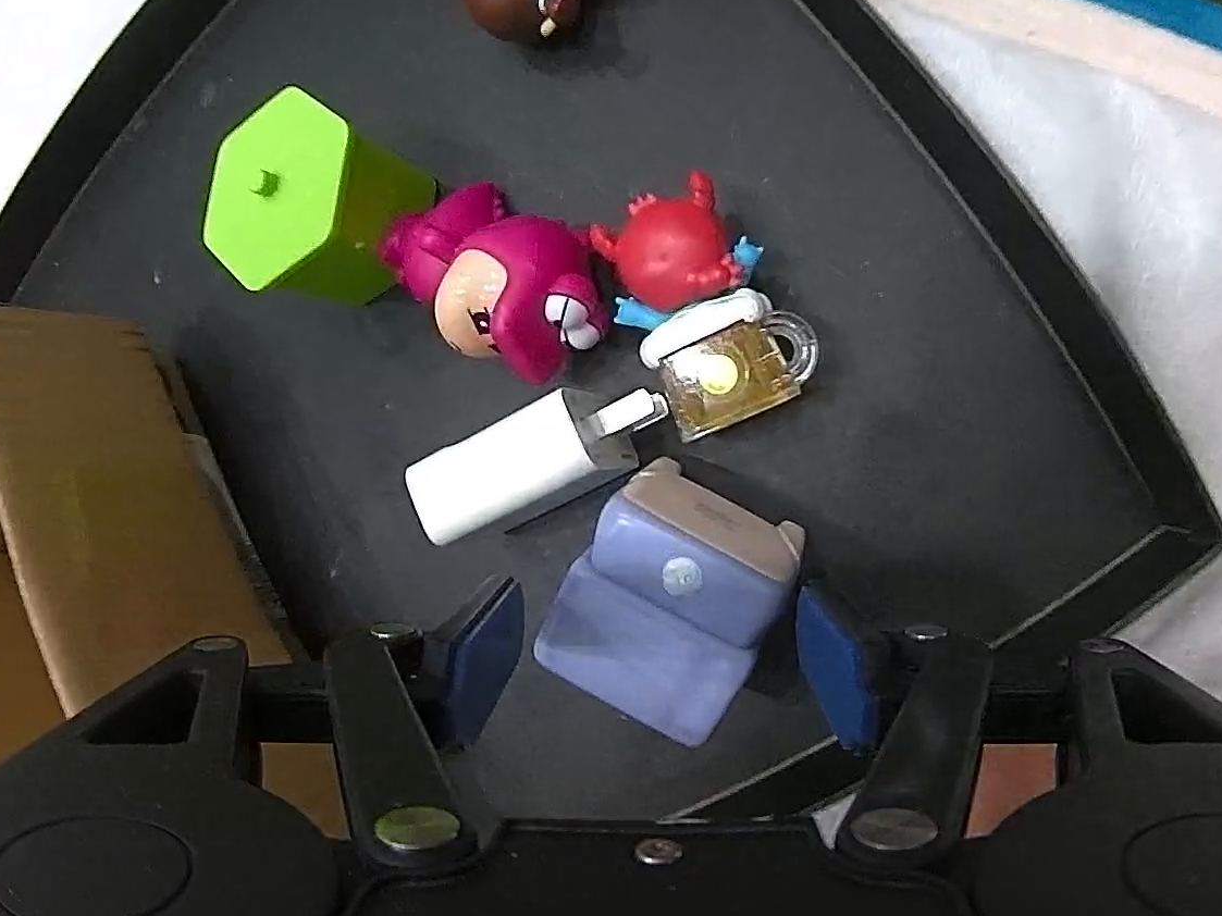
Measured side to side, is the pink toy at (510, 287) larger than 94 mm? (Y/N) N.
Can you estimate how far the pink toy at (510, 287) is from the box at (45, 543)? 139 mm.
